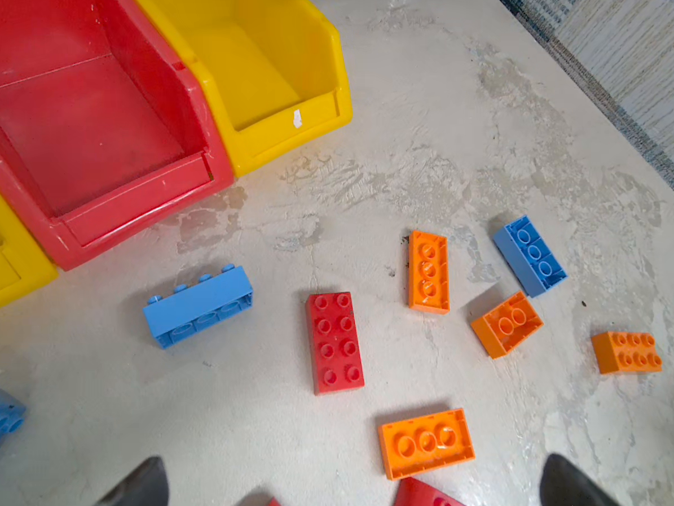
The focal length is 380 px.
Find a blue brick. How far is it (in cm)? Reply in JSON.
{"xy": [203, 304], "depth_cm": 23.4}
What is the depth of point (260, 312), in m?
0.273
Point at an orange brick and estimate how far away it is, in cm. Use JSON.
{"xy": [624, 349], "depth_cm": 32.3}
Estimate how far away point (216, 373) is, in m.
0.251
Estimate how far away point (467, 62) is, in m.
0.450
